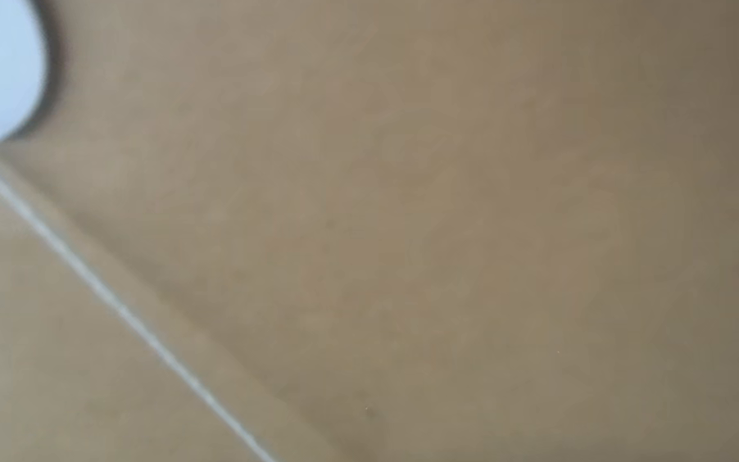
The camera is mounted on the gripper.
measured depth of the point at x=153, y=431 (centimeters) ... 9.0
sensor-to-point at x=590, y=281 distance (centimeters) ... 7.3
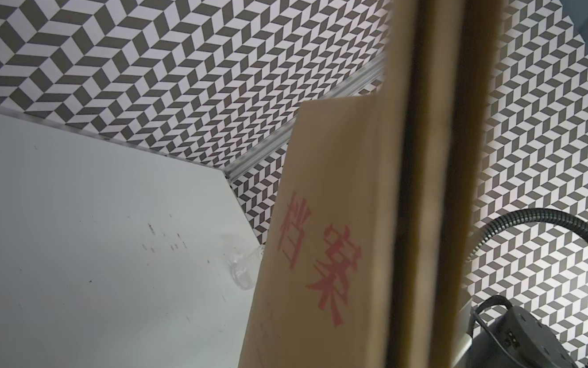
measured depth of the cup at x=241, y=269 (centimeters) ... 65.5
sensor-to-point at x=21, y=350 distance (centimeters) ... 33.1
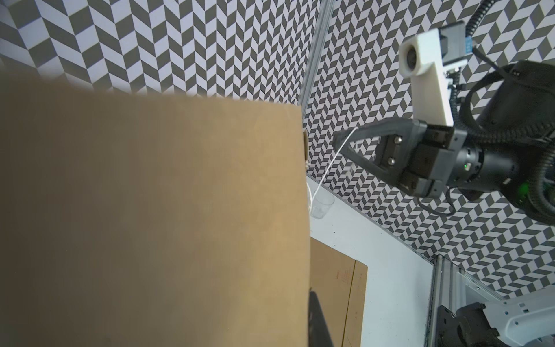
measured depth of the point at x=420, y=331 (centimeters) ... 49.6
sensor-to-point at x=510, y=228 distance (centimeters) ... 56.0
